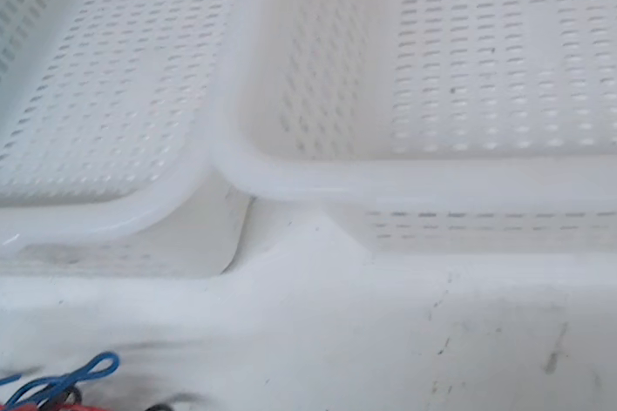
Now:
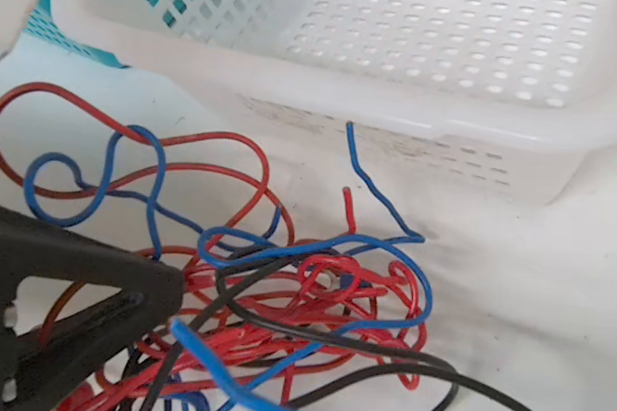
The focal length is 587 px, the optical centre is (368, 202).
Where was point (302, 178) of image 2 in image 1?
[0, 313]
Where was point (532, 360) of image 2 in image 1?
out of view
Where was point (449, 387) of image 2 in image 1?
out of view
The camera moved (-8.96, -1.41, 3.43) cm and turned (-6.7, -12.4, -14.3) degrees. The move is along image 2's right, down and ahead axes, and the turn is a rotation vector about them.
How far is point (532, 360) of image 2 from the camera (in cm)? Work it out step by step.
Match in image 1: out of view, so can't triangulate
Estimated depth ~ 24.0 cm
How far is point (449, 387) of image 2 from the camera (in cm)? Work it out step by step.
Match in image 1: out of view, so can't triangulate
Estimated depth ~ 24.2 cm
